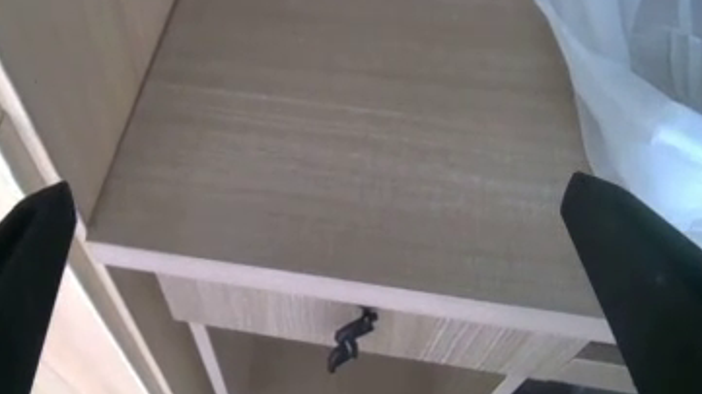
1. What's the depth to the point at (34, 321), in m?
Estimated at 0.099 m.
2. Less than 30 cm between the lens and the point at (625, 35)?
No
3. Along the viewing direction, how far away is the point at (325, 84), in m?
0.431 m.
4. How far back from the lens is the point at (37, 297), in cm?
It's roughly 10.1 cm from the lens.
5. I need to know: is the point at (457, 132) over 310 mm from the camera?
Yes
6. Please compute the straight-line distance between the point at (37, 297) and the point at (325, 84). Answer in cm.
Estimated: 34.4 cm.
